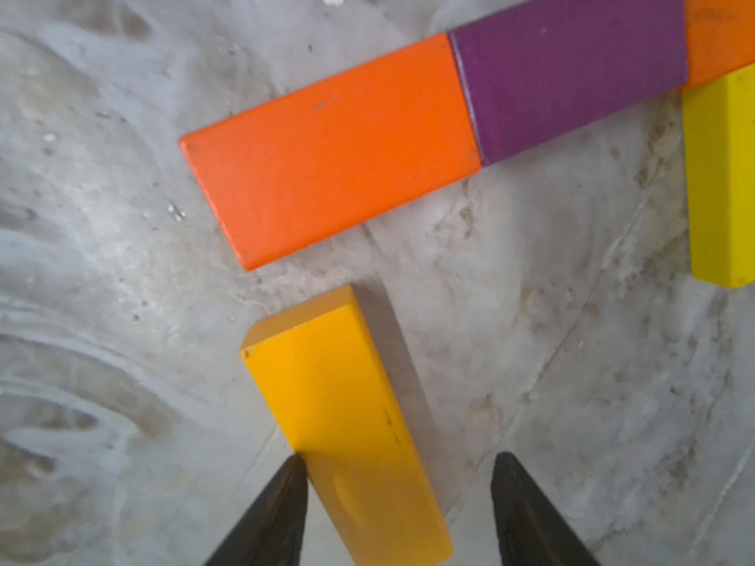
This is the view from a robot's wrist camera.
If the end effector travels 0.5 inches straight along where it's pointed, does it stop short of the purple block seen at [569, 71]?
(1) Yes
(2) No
(1) Yes
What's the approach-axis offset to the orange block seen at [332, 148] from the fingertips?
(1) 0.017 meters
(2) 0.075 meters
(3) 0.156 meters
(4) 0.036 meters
(1) 0.017 meters
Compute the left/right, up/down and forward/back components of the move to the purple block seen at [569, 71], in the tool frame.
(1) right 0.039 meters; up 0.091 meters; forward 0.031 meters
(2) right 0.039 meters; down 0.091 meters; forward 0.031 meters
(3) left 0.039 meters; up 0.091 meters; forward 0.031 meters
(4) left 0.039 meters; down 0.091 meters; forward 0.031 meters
(1) right 0.039 meters; up 0.091 meters; forward 0.031 meters
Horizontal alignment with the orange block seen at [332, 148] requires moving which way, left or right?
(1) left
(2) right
(1) left
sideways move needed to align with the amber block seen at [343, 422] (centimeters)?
left 1.6 centimeters
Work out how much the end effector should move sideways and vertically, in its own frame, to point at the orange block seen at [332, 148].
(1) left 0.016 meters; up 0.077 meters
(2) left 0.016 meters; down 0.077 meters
(1) left 0.016 meters; up 0.077 meters
